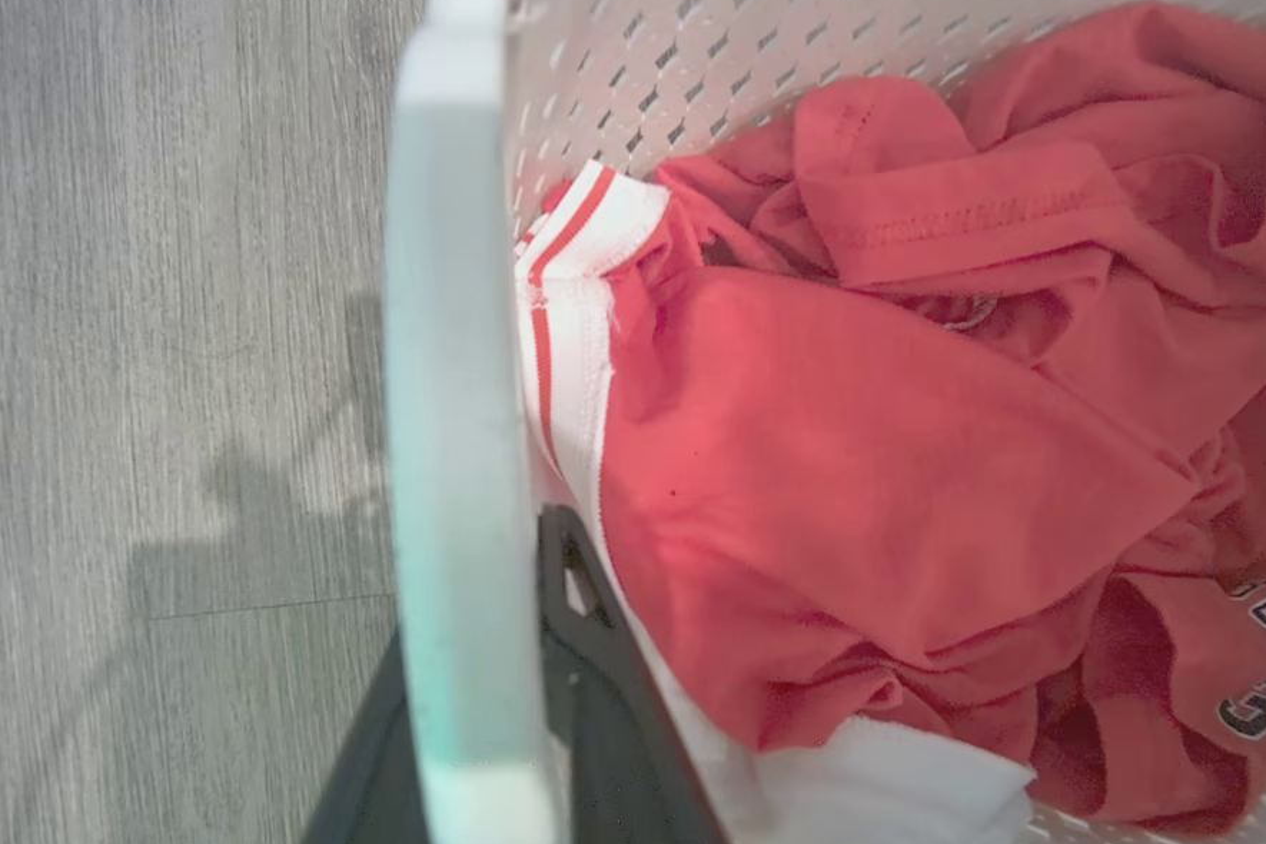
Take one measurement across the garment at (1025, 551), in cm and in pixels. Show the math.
Real size ≈ 18.5 cm
Edge pixels: (971, 82), (1055, 805)
Size in the image = √((1055 - 971)² + (805 - 82)²) = 728 px
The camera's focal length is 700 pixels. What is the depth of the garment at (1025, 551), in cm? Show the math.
Distance = focal length · real size / size in the image = 700 · 18.5 / 728 = 17.8 cm
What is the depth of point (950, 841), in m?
0.170
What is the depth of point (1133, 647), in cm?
18.5
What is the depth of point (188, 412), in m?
0.220
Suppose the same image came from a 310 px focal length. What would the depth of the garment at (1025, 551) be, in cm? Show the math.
Distance = focal length · real size / size in the image = 310 · 18.5 / 728 = 7.9 cm
